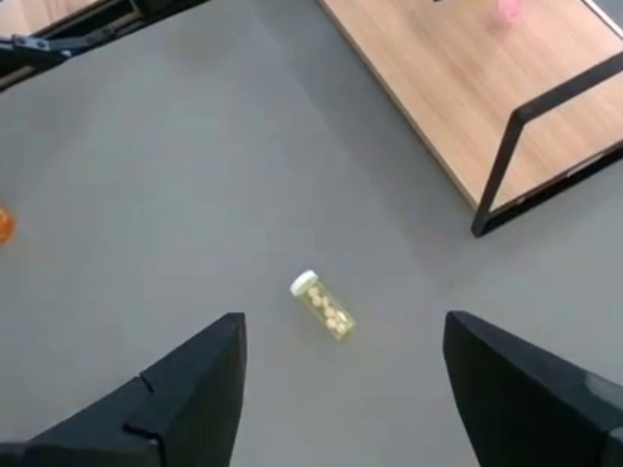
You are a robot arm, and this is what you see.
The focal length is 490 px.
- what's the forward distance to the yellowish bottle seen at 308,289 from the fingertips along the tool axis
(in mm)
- Still 297 millimeters.
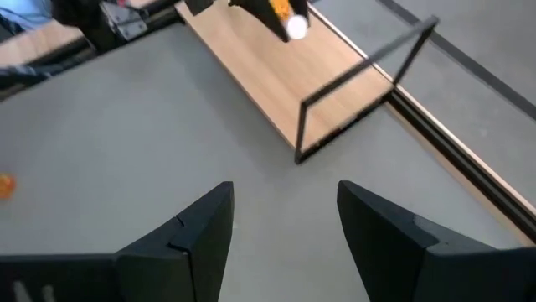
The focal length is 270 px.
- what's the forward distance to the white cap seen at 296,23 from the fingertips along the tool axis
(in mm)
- Still 244 millimeters.
